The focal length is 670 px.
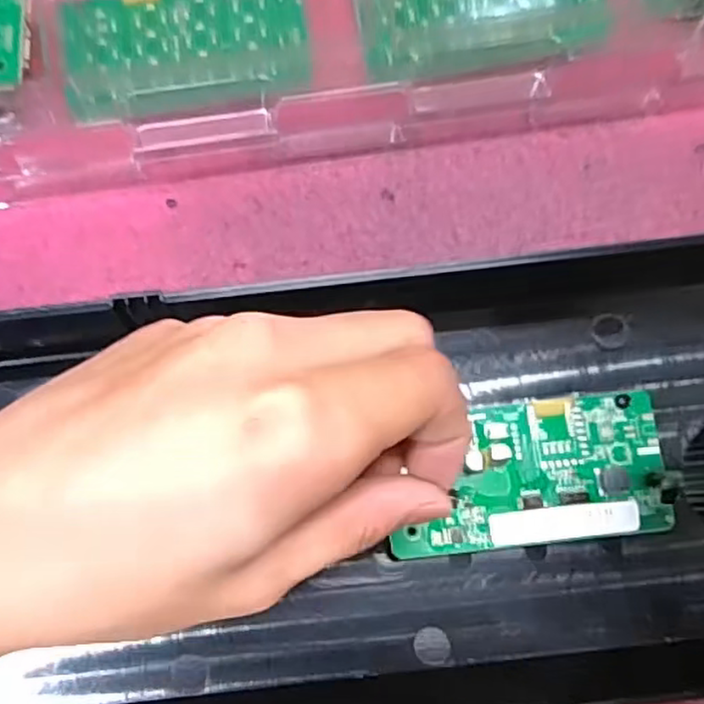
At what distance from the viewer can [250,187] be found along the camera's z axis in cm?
26.4

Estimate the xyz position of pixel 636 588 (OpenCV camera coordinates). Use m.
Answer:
(0.093, 0.079, 0.228)

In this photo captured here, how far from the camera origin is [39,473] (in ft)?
0.412

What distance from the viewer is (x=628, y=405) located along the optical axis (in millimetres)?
244

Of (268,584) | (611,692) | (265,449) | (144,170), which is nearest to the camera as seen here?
(265,449)

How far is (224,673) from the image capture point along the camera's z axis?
21.2 cm

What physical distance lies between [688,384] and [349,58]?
17.3 centimetres

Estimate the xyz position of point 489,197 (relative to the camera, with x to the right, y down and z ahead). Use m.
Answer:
(0.051, -0.057, 0.276)

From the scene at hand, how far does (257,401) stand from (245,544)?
0.093ft

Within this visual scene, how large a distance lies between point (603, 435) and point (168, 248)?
17.0 centimetres

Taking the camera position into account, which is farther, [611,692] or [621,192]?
[621,192]

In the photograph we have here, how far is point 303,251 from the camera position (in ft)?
0.853

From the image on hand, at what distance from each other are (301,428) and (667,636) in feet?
0.552

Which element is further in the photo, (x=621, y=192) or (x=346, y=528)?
(x=621, y=192)

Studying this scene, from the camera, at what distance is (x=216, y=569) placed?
0.434 feet

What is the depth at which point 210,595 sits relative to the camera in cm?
13.8

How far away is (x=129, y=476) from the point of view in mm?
125

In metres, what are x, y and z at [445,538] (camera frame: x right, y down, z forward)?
(0.031, 0.063, 0.224)

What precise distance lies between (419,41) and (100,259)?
150 mm

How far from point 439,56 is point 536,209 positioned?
7.0 cm

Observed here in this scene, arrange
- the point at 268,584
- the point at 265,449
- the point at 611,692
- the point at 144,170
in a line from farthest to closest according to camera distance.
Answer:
1. the point at 144,170
2. the point at 611,692
3. the point at 268,584
4. the point at 265,449

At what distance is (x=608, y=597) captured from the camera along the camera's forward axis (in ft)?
0.747

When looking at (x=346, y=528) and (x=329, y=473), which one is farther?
(x=346, y=528)
